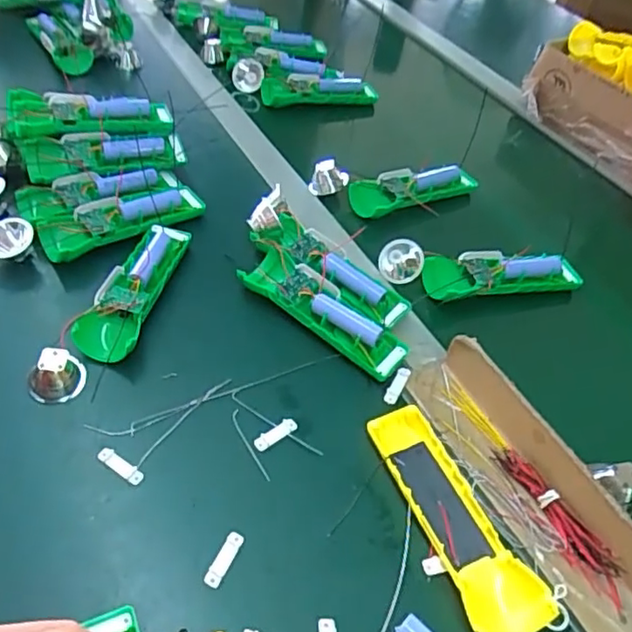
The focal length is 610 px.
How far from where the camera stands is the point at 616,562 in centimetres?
43.9

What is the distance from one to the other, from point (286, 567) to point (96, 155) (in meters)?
0.460

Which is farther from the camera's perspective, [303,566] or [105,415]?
[105,415]

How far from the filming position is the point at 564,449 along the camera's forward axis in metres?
0.465

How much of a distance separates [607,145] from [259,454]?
2.244 feet

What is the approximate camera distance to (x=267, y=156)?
2.518ft

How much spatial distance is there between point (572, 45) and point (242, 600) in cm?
90.1

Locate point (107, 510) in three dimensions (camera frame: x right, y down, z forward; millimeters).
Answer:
(-146, 136, 422)

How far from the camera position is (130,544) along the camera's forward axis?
40.8 centimetres

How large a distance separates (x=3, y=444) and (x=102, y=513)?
99 millimetres

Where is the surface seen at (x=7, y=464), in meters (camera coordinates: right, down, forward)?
(-0.228, 0.110, 0.436)

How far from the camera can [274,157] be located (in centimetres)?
76.4

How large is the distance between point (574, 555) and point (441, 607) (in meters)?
0.105

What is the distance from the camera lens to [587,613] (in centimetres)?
42.7

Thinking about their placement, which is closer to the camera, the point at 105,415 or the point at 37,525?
the point at 37,525

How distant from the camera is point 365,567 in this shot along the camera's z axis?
42.2cm

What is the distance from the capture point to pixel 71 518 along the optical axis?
416 millimetres

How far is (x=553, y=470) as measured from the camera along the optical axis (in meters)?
0.475

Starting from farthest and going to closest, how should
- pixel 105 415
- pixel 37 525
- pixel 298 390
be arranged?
pixel 298 390, pixel 105 415, pixel 37 525

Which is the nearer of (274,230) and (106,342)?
(106,342)

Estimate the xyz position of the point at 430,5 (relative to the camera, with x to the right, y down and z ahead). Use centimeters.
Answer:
(24.7, -67.3, 132.2)

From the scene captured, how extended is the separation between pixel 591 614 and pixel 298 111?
27.29 inches

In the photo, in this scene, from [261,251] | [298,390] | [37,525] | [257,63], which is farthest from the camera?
[257,63]
